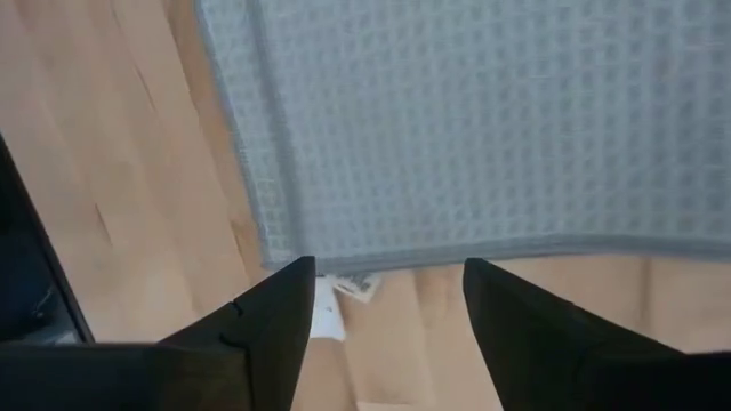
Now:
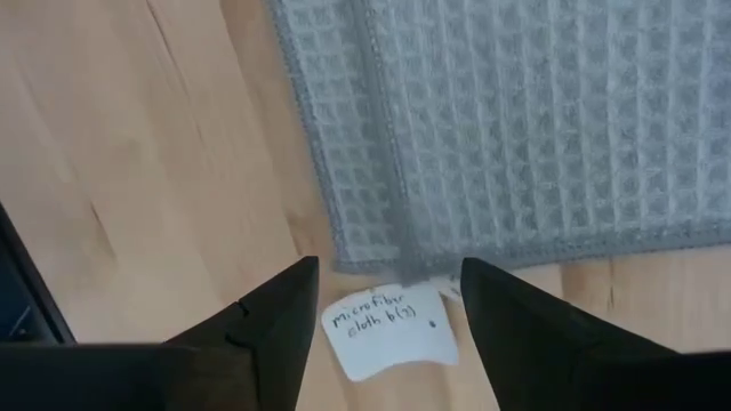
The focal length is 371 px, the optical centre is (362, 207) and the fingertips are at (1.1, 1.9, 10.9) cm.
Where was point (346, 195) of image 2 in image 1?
[269, 215]
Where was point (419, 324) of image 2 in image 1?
[320, 309]
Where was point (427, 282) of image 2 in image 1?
[324, 278]
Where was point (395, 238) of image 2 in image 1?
[298, 244]
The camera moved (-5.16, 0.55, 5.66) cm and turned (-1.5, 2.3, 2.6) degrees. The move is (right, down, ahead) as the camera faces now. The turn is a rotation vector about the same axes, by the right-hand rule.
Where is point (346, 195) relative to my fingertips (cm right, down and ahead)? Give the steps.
Match in image 1: (269, 215)
Lens distortion: small
With the camera's turn undone = (269, 215) rotated by (1.5, -2.3, -2.6) degrees = (253, 210)
Shift in x = 253 − 346 = -93 px
Pixels from centre = 253 − 362 = -109 px
Depth = (focal length × move right − pixels from centre × move ahead) ÷ shift = (371 × (-5.16) − (-109) × 5.66) ÷ (-93) = (-1914.36 − (-616.94)) ÷ (-93) = -1297.42 ÷ (-93) = 14.0 cm
Right of the camera = (x − centre x) × depth ÷ focal length = (346 − 362) × 14.0 ÷ 371 = -0.6 cm
Down from the camera = (y − centre y) × depth ÷ focal length = (195 − 207) × 14.0 ÷ 371 = -0.5 cm
Offset = (right, down, depth) − fingertips = (-0.6, -0.5, 14.0) − (1.1, 1.9, 10.9) = (-1.7, -2.4, 3.1) cm
If I closed now, would that point be between the fingertips? no
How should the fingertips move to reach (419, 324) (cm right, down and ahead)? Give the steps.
Match in image 1: (320, 309)
Lens distortion: small
With the camera's turn undone = (320, 309) rotated by (1.5, -2.3, -2.6) degrees = (310, 301)
Shift in x = 310 − 419 = -109 px
Pixels from centre = 310 − 362 = -52 px
Depth = (focal length × move right − pixels from centre × move ahead) ÷ shift = (371 × (-5.16) − (-52) × 5.66) ÷ (-109) = (-1914.36 − (-294.32)) ÷ (-109) = -1620.04 ÷ (-109) = 14.9 cm
Right of the camera = (x − centre x) × depth ÷ focal length = (419 − 362) × 14.9 ÷ 371 = 2.3 cm
Down from the camera = (y − centre y) × depth ÷ focal length = (324 − 207) × 14.9 ÷ 371 = 4.7 cm
Offset = (right, down, depth) − fingertips = (2.3, 4.7, 14.9) − (1.1, 1.9, 10.9) = (1.2, 2.8, 4.0) cm
If I closed now, would that point be between the fingertips? no
